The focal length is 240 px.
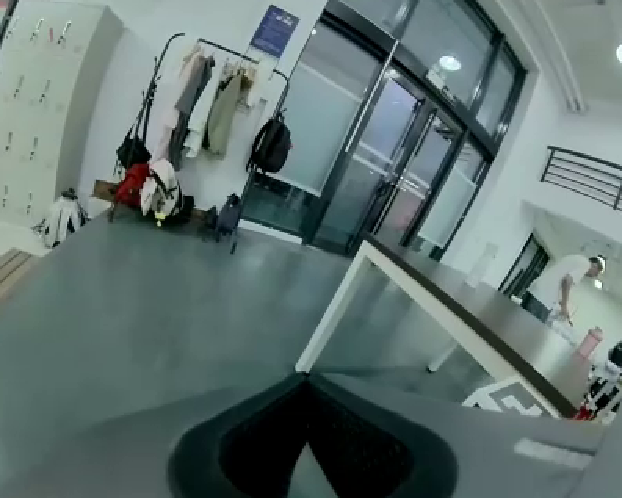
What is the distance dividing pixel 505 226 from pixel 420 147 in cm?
261.0

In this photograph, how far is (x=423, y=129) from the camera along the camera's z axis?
2.85m

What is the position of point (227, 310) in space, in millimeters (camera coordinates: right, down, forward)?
(-466, 346, 1257)

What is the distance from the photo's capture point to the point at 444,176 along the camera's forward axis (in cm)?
322.3

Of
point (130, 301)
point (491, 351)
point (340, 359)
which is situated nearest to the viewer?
point (491, 351)

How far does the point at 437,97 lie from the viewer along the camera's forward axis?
2679 mm

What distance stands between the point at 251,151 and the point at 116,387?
6.667 ft

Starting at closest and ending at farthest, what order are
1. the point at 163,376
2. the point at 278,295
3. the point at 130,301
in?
the point at 163,376
the point at 130,301
the point at 278,295

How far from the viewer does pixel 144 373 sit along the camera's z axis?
0.70 m

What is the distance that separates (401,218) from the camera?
339.3 cm

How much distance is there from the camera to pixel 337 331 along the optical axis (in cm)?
154.2

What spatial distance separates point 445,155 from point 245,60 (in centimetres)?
300.2

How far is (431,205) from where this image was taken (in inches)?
132.92

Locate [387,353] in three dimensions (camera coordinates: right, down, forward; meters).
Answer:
(0.542, 0.728, 1.531)

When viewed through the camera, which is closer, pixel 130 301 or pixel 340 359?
pixel 130 301

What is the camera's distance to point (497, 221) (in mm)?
3708

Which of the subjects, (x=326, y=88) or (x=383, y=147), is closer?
(x=326, y=88)

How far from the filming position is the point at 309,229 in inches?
116.87

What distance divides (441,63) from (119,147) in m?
3.85

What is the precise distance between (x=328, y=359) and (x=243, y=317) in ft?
1.75

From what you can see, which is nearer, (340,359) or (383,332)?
(340,359)

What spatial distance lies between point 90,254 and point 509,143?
215.25 inches

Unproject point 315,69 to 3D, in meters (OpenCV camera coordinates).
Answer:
(0.056, -1.917, 2.206)
